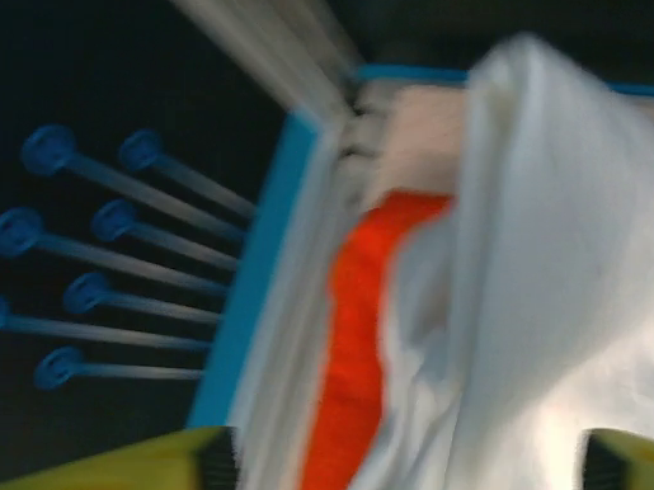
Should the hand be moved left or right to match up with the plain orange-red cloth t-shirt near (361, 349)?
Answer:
left
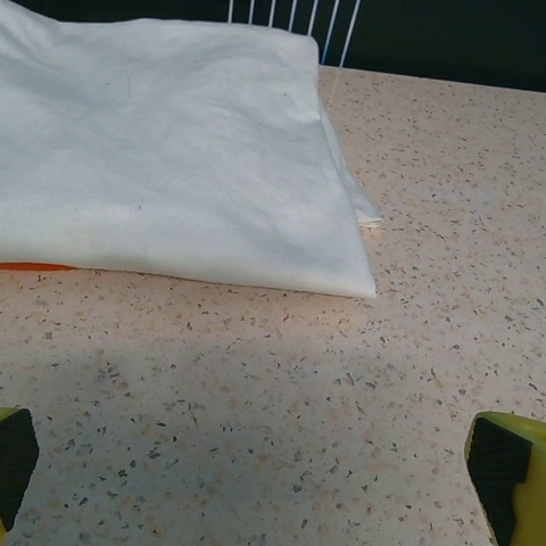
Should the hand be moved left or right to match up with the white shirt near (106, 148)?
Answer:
left
